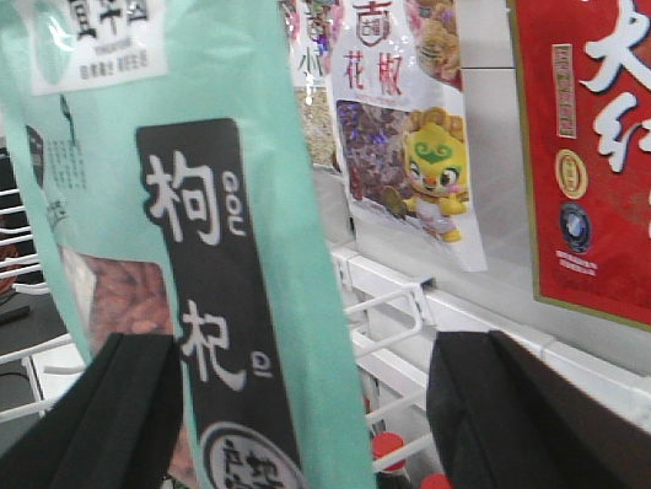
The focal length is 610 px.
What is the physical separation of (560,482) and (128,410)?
0.198 ft

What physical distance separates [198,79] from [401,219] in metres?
0.266

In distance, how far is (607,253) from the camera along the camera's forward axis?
318 mm

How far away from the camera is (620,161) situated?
291mm

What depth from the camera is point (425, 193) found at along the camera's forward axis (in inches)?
13.26

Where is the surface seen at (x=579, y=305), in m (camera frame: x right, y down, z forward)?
(0.143, 0.034, 0.349)

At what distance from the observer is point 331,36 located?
1.266 ft

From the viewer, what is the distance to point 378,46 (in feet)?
1.107

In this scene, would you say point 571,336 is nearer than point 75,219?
No

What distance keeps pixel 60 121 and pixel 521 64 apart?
0.245 m

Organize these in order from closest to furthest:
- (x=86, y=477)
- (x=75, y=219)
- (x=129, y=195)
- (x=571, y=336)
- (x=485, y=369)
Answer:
(x=86, y=477) → (x=485, y=369) → (x=129, y=195) → (x=75, y=219) → (x=571, y=336)

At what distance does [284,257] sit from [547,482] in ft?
0.198

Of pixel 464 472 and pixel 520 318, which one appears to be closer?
pixel 464 472

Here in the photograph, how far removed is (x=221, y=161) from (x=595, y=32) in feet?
0.757

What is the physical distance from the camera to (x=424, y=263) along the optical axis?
0.536 m

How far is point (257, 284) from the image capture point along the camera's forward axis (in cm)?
12.9

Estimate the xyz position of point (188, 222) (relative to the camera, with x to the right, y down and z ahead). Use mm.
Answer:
(-31, -5, 133)

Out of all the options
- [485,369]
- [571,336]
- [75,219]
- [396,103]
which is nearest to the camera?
[485,369]

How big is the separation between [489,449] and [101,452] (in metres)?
0.053

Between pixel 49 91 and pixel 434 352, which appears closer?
pixel 434 352

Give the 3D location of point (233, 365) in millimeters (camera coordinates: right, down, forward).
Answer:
(-21, 28, 140)

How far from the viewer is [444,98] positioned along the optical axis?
1.007 feet

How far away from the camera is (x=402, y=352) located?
611mm
